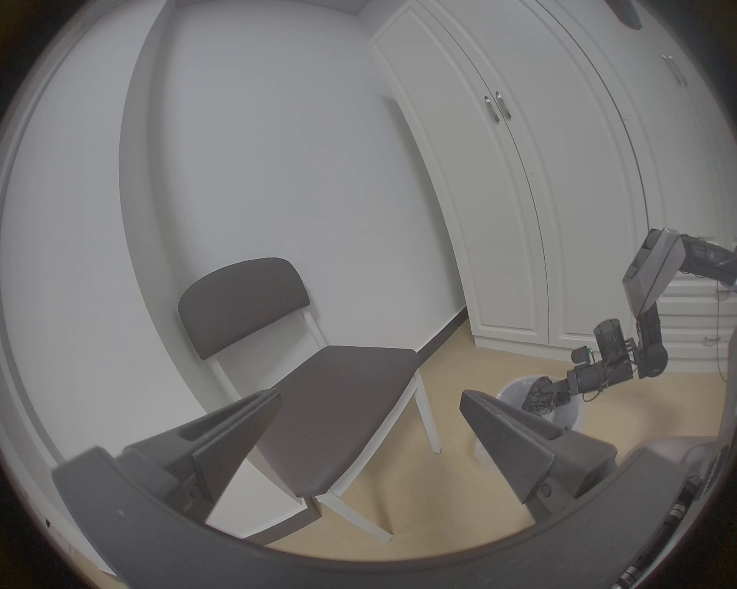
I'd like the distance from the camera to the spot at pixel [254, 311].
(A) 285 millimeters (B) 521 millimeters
(B) 521 millimeters

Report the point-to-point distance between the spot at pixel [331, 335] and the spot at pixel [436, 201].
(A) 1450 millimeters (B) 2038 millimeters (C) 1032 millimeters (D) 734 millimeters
(C) 1032 millimeters

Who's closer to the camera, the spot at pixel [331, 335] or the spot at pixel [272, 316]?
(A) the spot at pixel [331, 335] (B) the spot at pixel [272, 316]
(B) the spot at pixel [272, 316]

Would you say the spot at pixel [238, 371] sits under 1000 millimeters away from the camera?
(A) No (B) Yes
(B) Yes

